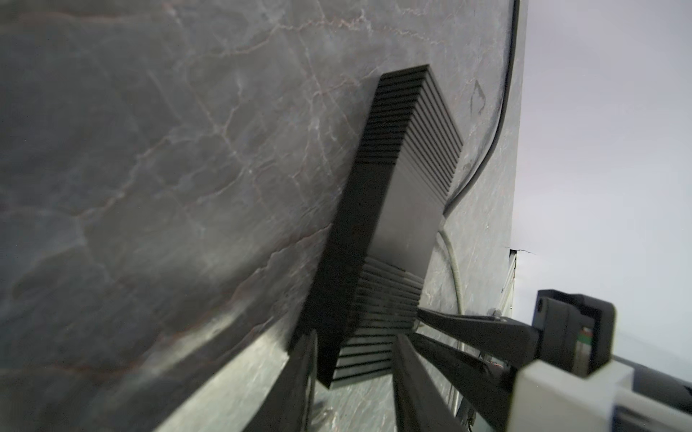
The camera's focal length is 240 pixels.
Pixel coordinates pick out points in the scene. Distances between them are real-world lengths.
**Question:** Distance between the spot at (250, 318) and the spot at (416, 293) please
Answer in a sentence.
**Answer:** It's about 9.0 cm.

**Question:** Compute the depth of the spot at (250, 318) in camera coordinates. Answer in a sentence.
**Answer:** The depth is 9.5 cm.

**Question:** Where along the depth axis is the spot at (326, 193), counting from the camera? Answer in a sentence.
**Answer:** The spot at (326, 193) sits about 11.5 cm away.

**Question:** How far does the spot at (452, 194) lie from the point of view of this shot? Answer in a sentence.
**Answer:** The spot at (452, 194) sits about 23.3 cm away.

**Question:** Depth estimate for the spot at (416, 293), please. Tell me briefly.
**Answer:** About 14.1 cm.

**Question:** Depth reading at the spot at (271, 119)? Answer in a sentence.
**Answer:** That's 9.0 cm.

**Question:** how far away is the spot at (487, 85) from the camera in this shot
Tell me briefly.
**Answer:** Maybe 27.0 cm.

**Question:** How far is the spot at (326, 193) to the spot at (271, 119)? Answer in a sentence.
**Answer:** That's roughly 3.9 cm.

